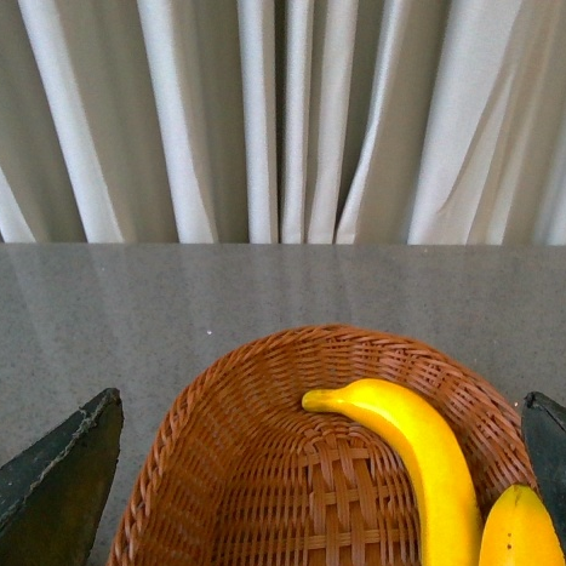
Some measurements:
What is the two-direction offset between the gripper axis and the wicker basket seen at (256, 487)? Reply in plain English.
The alignment correction needed for the wicker basket seen at (256, 487) in the gripper frame is 2.7 centimetres to the left and 21.6 centimetres down.
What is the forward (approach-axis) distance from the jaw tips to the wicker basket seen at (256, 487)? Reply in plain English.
The remaining forward travel before the fingers are even with the wicker basket seen at (256, 487) is 15.0 centimetres.
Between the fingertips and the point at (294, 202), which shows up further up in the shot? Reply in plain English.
In the shot, the point at (294, 202) appears further up.
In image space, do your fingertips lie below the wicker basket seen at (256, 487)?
No.
